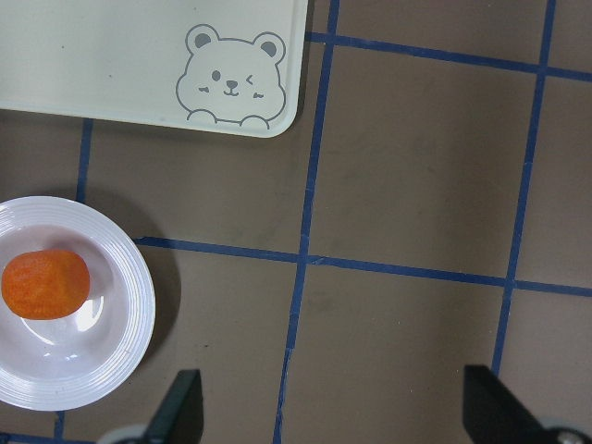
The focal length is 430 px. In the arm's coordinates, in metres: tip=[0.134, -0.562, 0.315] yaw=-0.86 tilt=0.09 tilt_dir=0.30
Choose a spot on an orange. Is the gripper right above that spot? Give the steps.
Orange: pixel (46, 282)
Spot straight below the gripper: (300, 270)
Offset right in the image ≈ -0.241 m
Offset up in the image ≈ 0.003 m
Image right, in the arm's axes = (cos(yaw), sin(yaw)) = (cos(-0.86), sin(-0.86)) = (0.652, -0.758)
Image up, in the arm's axes = (-sin(yaw), cos(yaw)) = (0.758, 0.652)
Move = offset right * image right + offset up * image up = -0.241 * (0.652, -0.758) + 0.003 * (0.758, 0.652) = (-0.155, 0.185) m
Target = tip + move = (0.134, -0.562) + (-0.155, 0.185) = (-0.021, -0.377) m
Length of the move = sqrt((-0.155)^2 + 0.185^2) = 0.241 m
Lined up (within 0.02 m)? 0.241 >= 0.02, so no
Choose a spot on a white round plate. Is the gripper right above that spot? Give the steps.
White round plate: pixel (60, 364)
Spot straight below the gripper: (300, 270)
Offset right in the image ≈ -0.262 m
Offset up in the image ≈ -0.096 m
Image right, in the arm's axes = (cos(yaw), sin(yaw)) = (cos(-0.86), sin(-0.86)) = (0.652, -0.758)
Image up, in the arm's axes = (-sin(yaw), cos(yaw)) = (0.758, 0.652)
Move = offset right * image right + offset up * image up = -0.262 * (0.652, -0.758) + (-0.096) * (0.758, 0.652) = (-0.244, 0.136) m
Target = tip + move = (0.134, -0.562) + (-0.244, 0.136) = (-0.110, -0.426) m
Length of the move = sqrt((-0.244)^2 + 0.136^2) = 0.279 m
Lined up (within 0.02 m)? 0.279 >= 0.02, so no
